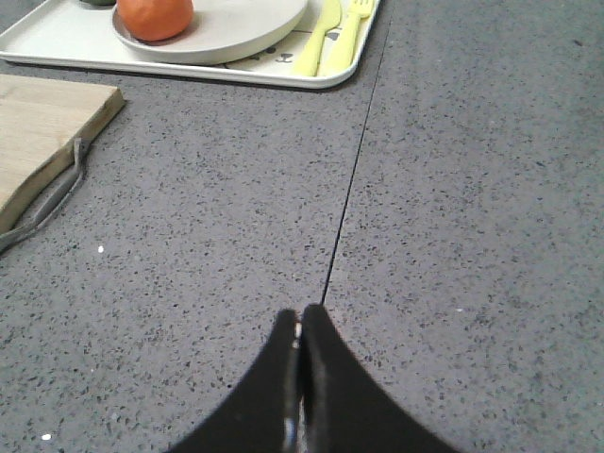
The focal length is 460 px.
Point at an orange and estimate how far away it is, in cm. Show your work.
Position in the image: (152, 19)
Edges: (122, 20), (190, 20)
Size in pixels = 190 - 122 = 68 px
True size ≈ 6.3 cm
Distance from the camera = focal length * true size / size in pixels = 460 * 6.3 / 68 = 42.6 cm
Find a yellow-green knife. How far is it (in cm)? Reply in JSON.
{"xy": [307, 61], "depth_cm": 42.3}
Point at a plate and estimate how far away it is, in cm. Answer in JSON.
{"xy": [227, 30], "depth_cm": 48.6}
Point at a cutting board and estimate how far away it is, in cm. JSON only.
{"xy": [44, 112], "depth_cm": 38.6}
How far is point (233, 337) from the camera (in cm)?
25.5
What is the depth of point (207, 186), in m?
0.34
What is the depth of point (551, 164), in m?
0.32
